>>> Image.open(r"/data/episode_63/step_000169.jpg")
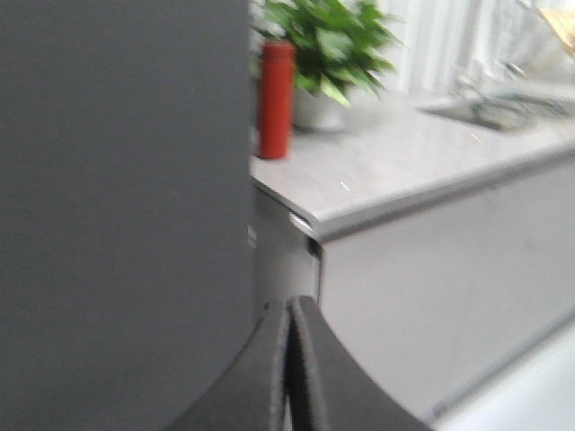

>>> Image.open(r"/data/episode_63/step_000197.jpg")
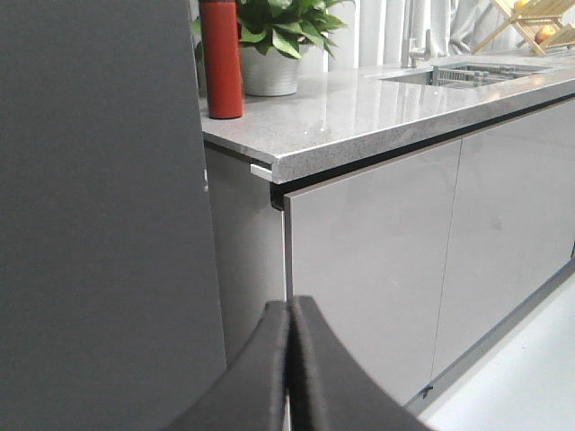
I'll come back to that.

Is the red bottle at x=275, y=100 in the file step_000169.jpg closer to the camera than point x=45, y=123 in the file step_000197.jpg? No
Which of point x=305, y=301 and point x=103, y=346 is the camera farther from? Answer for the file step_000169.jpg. Point x=103, y=346
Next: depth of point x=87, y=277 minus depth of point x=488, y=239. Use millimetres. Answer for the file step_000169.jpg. -648 millimetres
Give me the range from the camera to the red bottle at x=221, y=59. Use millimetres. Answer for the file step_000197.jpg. 825 millimetres
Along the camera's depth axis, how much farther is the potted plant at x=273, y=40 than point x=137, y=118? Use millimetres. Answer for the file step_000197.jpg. 490 millimetres
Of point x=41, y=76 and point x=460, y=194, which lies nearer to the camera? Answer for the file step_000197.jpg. Point x=41, y=76
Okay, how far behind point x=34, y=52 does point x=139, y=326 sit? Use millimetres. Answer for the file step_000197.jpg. 145 millimetres
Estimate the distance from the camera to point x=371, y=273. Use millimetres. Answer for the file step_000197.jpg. 902 millimetres
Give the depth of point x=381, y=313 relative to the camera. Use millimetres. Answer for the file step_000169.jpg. 966 millimetres
